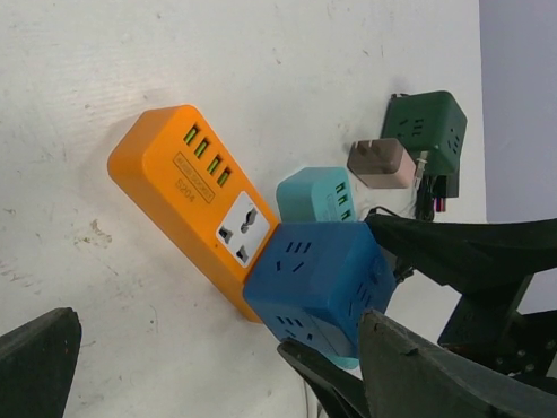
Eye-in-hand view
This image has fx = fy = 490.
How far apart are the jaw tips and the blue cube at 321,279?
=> 12 cm
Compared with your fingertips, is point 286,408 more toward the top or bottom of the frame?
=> Bottom
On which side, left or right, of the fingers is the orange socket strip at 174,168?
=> Left
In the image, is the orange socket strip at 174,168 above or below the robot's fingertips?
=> Above
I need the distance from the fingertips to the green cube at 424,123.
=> 35 cm
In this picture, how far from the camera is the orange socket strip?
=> 25 cm
